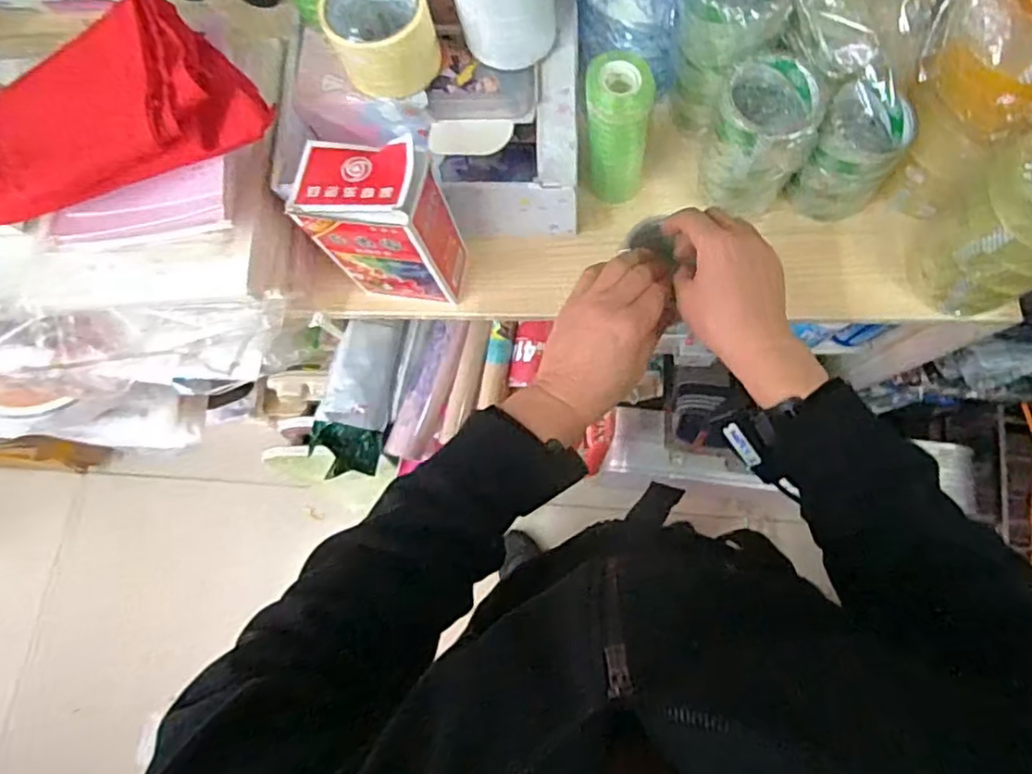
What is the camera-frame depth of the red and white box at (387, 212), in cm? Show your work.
Opposite edges: (289, 216), (453, 216)
True span parallel to the image plane ~ 14.1 cm
Span in the image = 453 - 289 = 164 px
Focal length ~ 630 px
Distance = focal length * true span / span in the image = 630 * 14.1 / 164 = 54.2 cm
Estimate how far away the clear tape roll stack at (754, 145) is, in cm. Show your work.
Opposite edges: (791, 54), (732, 214)
True span parallel to the image plane ~ 16.6 cm
Span in the image = sqrt((791 - 732)**2 + (214 - 54)**2) = 171 px
Distance = focal length * true span / span in the image = 630 * 16.6 / 171 = 61.2 cm
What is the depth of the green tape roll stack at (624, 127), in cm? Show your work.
Opposite edges: (619, 52), (619, 204)
True span parallel to the image plane ~ 14.5 cm
Span in the image = 204 - 52 = 152 px
Distance = focal length * true span / span in the image = 630 * 14.5 / 152 = 60.1 cm
